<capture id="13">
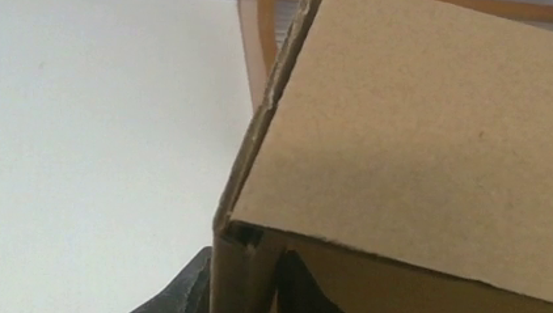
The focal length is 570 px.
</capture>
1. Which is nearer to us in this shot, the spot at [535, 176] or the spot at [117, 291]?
The spot at [535, 176] is closer.
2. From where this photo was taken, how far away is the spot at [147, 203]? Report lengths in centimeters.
29.2 cm, roughly.
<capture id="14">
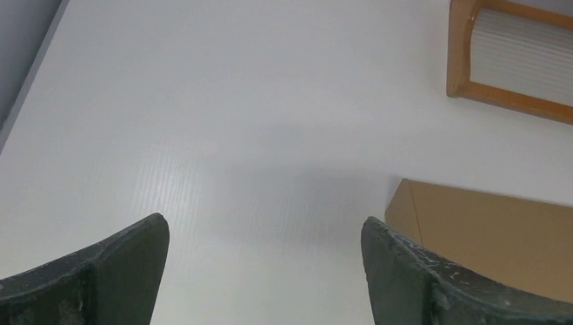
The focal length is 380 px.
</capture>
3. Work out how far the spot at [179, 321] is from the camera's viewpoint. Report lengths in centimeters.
The spot at [179, 321] sits about 36.0 cm away.
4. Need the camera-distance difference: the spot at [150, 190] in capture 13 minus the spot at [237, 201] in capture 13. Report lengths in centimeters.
Close to 20.8 cm.
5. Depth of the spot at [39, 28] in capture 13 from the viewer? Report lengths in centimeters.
38.3 cm from the camera.
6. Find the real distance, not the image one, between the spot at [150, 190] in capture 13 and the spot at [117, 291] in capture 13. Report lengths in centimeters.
roughly 6.4 cm
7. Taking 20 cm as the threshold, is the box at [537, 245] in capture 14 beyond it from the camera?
yes
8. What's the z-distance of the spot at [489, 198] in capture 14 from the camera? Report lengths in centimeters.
39.5 cm or so.
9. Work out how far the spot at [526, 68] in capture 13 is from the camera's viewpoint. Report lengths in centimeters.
I'd estimate 11.7 cm.
